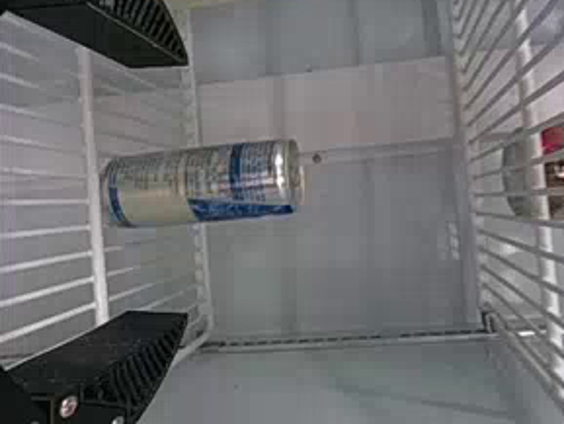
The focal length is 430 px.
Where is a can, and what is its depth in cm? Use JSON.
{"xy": [233, 182], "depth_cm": 27.2}
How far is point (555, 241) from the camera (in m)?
0.429
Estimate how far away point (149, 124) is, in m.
0.433
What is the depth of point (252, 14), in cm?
46.8
